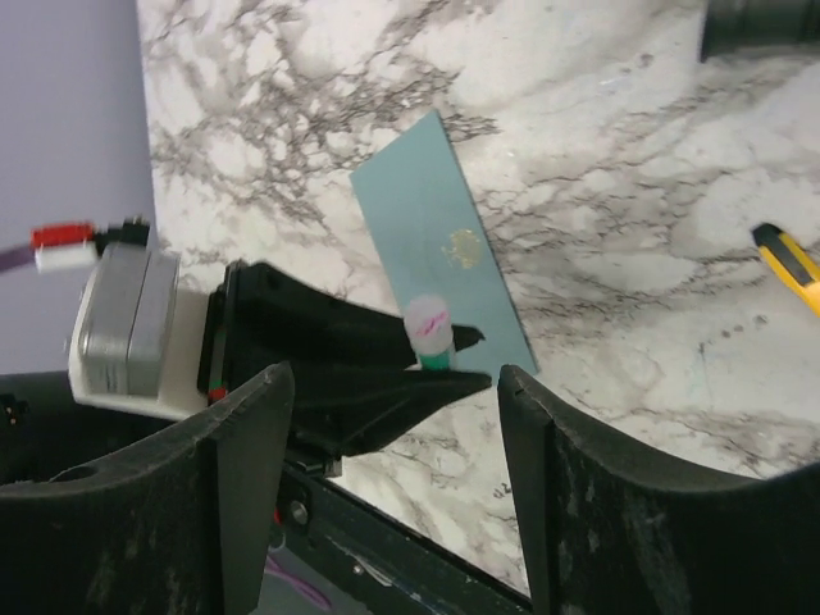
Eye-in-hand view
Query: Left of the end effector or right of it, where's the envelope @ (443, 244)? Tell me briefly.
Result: To reach the envelope @ (443, 244), the hand has to go right.
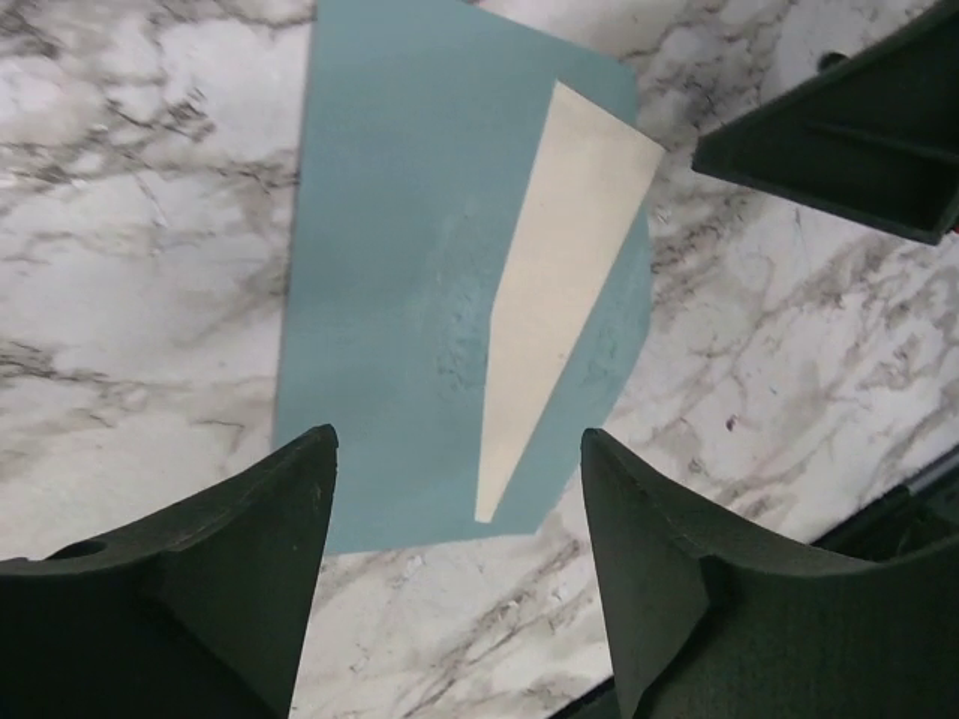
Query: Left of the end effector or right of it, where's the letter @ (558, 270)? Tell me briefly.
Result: To reach the letter @ (558, 270), the hand has to go right.
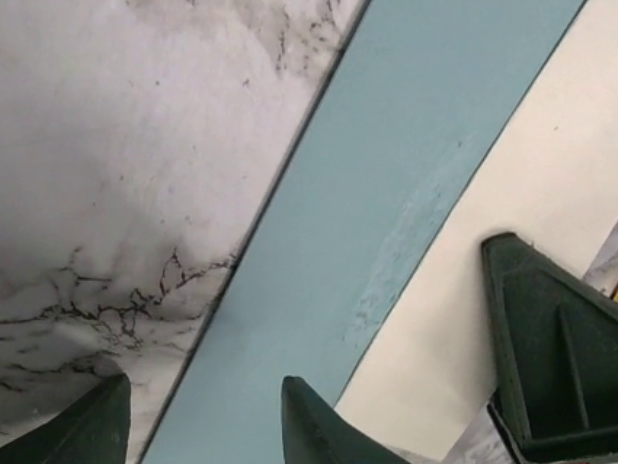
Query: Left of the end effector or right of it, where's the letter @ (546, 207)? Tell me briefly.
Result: To reach the letter @ (546, 207), the hand has to go right.
